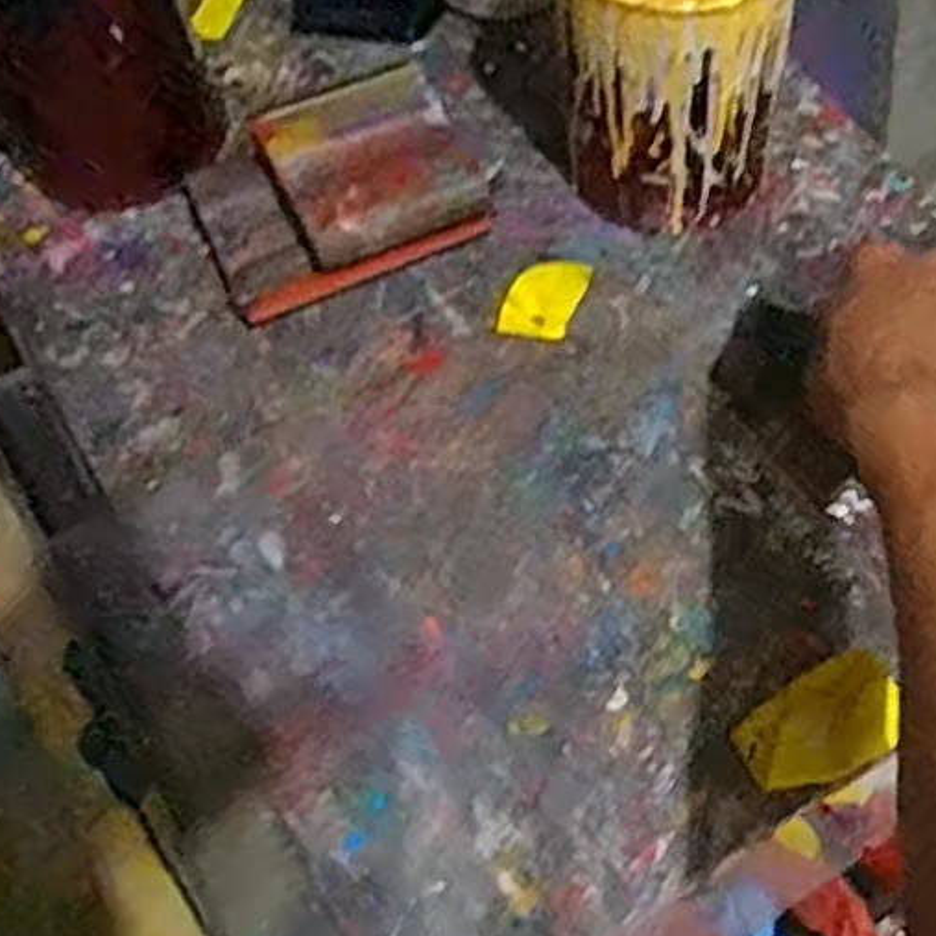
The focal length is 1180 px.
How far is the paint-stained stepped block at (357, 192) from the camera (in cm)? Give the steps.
Endpoints: (204, 242), (470, 135)
Actual size: about 14.3 cm
Apparent size = sqrt((470 - 204)^2 + (242 - 135)^2) = 287 px
Distance = focal length * actual size / apparent size = 1180 * 14.3 / 287 = 58.8 cm
